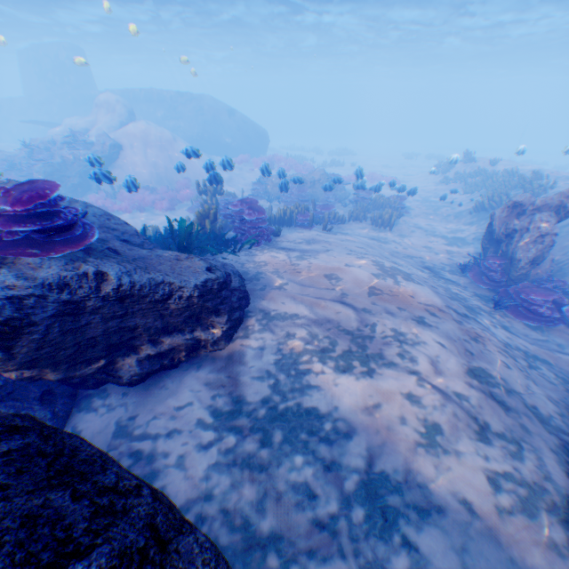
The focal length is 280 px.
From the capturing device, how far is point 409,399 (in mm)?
3463

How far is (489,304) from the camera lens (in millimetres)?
7941

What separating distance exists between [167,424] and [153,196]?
1625 cm

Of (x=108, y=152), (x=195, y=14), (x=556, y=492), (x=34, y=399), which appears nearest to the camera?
(x=556, y=492)

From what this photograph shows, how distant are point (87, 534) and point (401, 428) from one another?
2922 millimetres

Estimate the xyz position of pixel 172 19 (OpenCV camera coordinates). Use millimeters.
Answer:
(-11056, -26090, 27969)

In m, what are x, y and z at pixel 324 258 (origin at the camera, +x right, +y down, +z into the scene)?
(0.98, -0.65, 7.04)

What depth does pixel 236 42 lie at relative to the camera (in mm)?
36094

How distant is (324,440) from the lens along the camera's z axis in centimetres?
300

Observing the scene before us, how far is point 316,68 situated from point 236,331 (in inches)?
2529

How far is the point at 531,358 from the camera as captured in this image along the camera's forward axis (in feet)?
19.0

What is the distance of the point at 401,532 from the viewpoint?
237cm

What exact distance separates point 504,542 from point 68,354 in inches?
174

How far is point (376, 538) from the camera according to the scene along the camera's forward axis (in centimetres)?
235

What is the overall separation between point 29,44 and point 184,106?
31.8 meters

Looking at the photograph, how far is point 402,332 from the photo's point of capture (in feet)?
14.8

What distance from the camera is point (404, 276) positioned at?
660cm

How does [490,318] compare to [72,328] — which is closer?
[72,328]

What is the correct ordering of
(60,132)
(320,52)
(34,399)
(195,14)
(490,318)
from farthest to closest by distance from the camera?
1. (320,52)
2. (195,14)
3. (60,132)
4. (490,318)
5. (34,399)

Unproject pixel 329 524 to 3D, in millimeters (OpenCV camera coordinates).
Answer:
(383, 2054, 2430)

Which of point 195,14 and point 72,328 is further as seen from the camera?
point 195,14

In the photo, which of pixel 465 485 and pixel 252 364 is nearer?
pixel 465 485

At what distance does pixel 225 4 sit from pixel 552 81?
261ft
